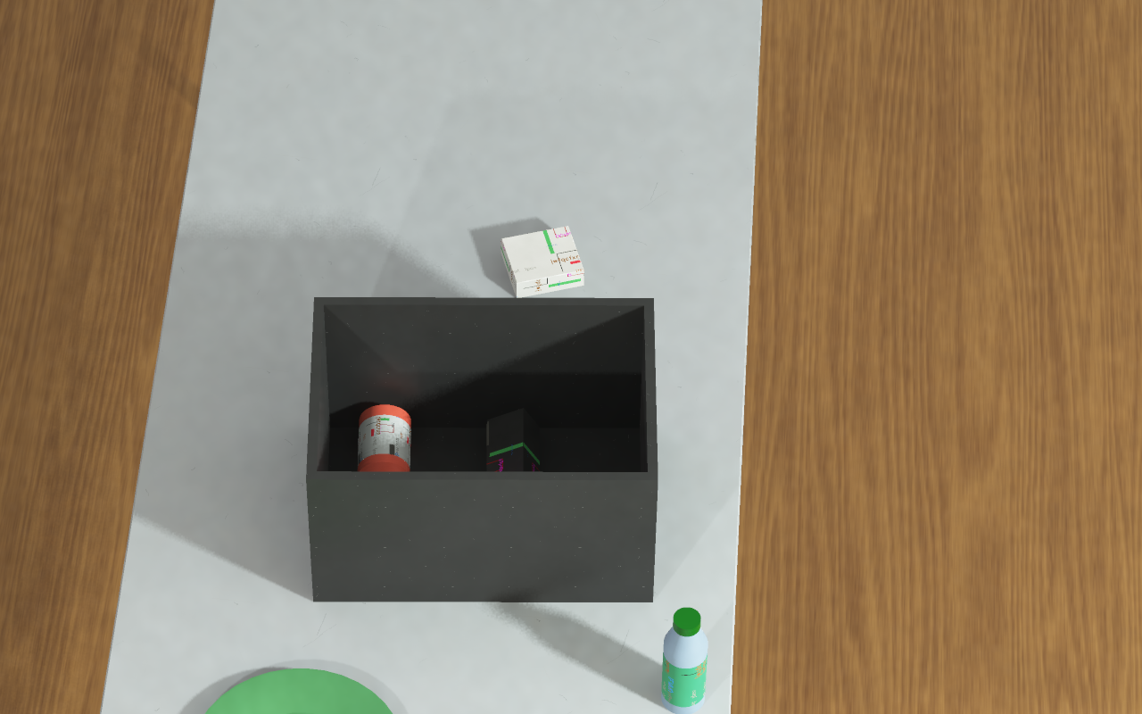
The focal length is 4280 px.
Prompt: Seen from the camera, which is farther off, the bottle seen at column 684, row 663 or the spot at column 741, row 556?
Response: My answer is the spot at column 741, row 556.

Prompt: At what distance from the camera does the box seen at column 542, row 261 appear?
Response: Looks like 5.07 metres.

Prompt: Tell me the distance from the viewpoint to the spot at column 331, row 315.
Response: It's roughly 4.79 metres from the lens.

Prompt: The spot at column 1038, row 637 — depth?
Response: It's about 5.75 metres away.

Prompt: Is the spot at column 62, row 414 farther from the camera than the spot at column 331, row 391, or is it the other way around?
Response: The spot at column 62, row 414 sits farther back.

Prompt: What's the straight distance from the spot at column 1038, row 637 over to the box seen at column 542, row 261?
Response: Roughly 1.07 metres.

